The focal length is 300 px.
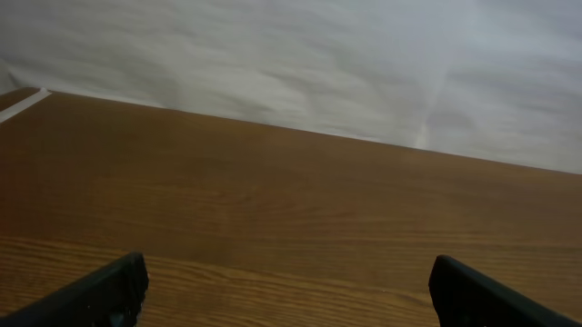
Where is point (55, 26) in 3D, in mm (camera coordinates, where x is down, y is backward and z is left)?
(-267, -568, 446)

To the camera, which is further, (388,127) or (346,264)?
(388,127)

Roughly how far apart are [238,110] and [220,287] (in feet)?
1.400

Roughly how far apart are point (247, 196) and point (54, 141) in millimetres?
331

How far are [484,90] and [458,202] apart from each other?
0.258 metres

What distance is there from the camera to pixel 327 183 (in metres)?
0.470

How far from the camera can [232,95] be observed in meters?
0.621

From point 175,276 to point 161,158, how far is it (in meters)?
0.234

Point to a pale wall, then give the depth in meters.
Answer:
(300,54), 0.573 meters

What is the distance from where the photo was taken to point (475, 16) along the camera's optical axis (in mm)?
520

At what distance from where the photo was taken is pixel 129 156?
0.459m

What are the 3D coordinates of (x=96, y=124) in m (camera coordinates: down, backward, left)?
(-0.072, -0.536, 0.343)

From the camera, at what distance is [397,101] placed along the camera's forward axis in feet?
1.983

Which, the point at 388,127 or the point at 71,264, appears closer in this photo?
the point at 71,264

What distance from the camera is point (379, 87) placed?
0.594 metres

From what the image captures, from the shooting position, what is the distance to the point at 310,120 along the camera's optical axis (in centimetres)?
63.9

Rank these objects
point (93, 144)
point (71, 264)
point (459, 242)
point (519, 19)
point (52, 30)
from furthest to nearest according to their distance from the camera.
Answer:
point (52, 30)
point (519, 19)
point (93, 144)
point (459, 242)
point (71, 264)

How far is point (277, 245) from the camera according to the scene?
339 millimetres
